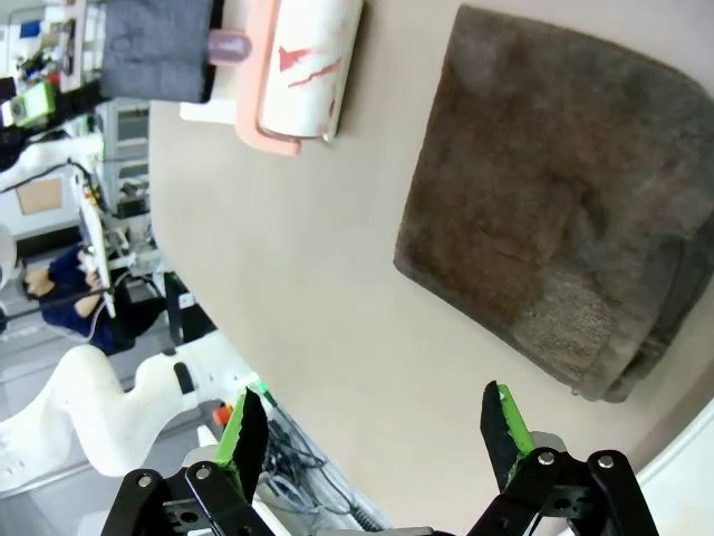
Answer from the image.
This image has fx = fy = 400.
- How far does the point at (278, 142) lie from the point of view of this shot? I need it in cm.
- 26.5 cm
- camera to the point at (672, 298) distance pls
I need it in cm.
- 14.0 cm
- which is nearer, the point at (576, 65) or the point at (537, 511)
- The point at (537, 511)
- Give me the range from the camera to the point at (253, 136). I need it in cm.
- 26.2 cm
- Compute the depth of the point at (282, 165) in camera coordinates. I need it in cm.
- 34.6 cm
